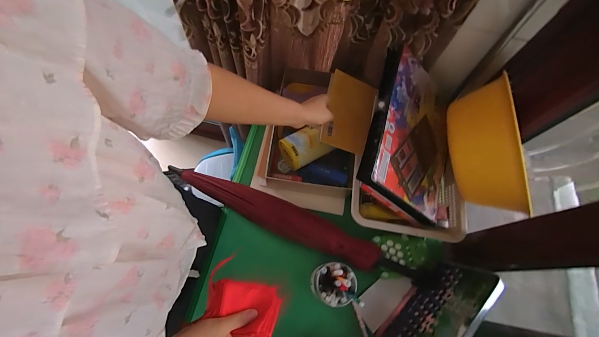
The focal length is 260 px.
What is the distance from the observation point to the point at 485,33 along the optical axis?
570mm

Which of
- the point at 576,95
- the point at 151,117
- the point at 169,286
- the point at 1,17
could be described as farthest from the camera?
the point at 576,95

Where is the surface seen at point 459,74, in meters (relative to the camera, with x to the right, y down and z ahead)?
(0.404, -0.236, 0.649)

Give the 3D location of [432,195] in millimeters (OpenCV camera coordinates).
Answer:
(312, 63, 604)

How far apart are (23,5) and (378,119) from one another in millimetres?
494

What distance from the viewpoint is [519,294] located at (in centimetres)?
119.5

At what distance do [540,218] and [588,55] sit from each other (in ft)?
1.014

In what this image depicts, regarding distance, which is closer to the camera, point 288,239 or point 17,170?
point 17,170

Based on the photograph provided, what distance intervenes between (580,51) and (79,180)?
0.749 meters

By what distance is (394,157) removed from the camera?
51.5 centimetres

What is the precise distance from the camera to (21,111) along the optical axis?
0.453 feet

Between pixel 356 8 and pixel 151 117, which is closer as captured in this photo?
pixel 151 117

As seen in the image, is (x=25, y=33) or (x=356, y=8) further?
(x=356, y=8)

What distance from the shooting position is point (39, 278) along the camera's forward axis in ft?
0.527

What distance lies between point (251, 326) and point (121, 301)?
21.7cm

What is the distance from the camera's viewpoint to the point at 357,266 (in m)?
0.602

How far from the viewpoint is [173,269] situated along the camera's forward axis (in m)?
0.306

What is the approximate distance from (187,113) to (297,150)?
1.084 ft

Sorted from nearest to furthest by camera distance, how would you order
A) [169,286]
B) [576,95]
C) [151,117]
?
[151,117] < [169,286] < [576,95]

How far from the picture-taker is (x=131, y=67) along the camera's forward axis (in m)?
0.227

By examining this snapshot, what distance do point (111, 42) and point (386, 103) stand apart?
459 mm

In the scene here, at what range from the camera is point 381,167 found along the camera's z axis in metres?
0.484

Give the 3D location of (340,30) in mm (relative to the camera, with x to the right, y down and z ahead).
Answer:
(102, -346, 648)
